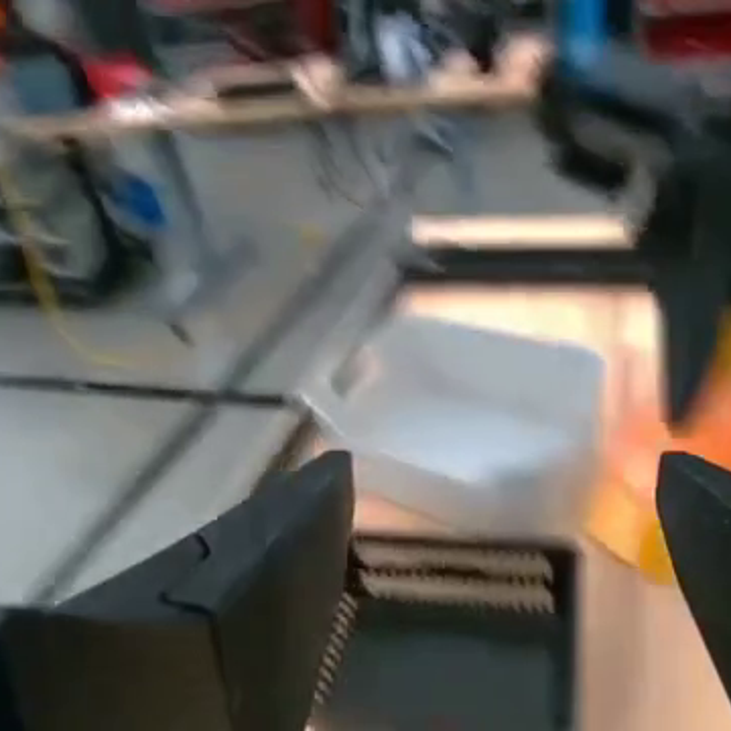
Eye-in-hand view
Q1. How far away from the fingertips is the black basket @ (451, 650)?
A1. 312 mm from the fingertips.

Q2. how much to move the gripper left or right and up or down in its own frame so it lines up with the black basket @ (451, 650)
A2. It's 10 mm to the left and 231 mm down.

